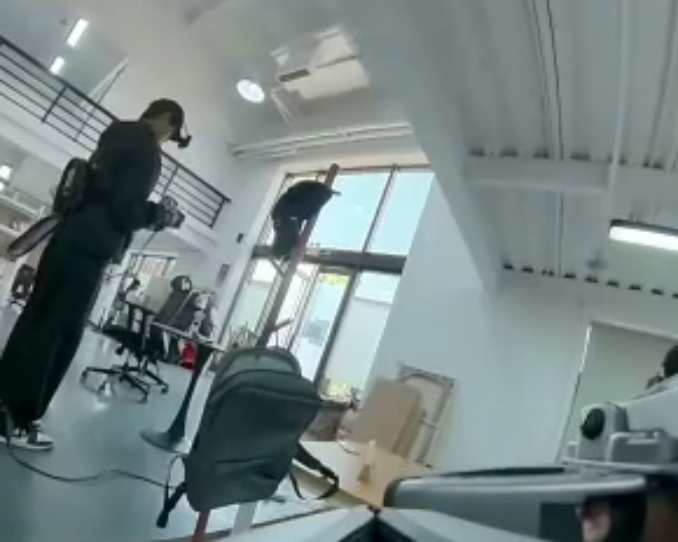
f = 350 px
**What is the depth separation between the spot at pixel (300,398) and the spot at pixel (473,160), the farther of the two? Reply in plain English.**
The difference in camera distance, the spot at pixel (473,160) minus the spot at pixel (300,398), is 1.71 m.

**Depth estimate for the spot at pixel (361,433), please. Reply in plain English.**
The camera is separated from the spot at pixel (361,433) by 3.92 m.

**Tell me the distance between the camera and the spot at pixel (580,160). Reply in plain English.**
By my estimate, the spot at pixel (580,160) is 2.10 m from the camera.

**I'd like the distance from the camera to the spot at pixel (496,15). Reply in plain English.**
In this image, the depth of the spot at pixel (496,15) is roughly 1.54 m.

**What's the depth of the spot at pixel (253,223) in this frame? Reply in plain English.**
Seen from the camera, the spot at pixel (253,223) lies at a depth of 7.04 m.

**At what distance from the camera does the spot at pixel (68,230) appear? Reply in plain English.**
In camera coordinates, the spot at pixel (68,230) has a depth of 1.37 m.

